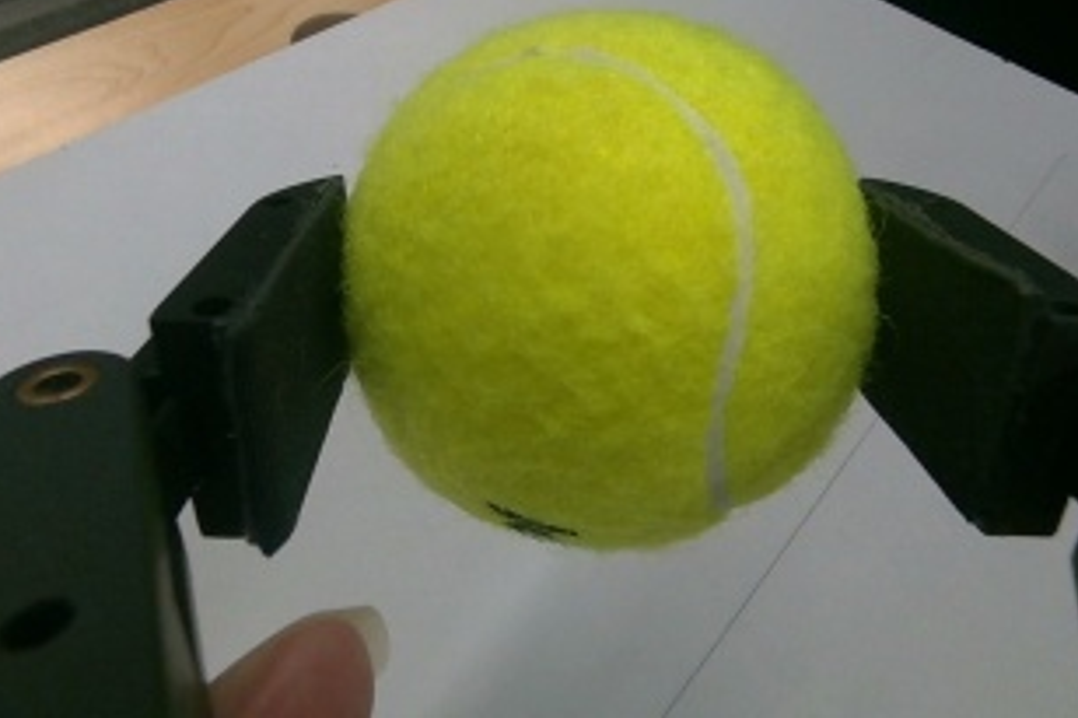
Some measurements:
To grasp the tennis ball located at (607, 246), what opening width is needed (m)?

approx. 0.065 m

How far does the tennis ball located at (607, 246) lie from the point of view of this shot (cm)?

approx. 8.0 cm

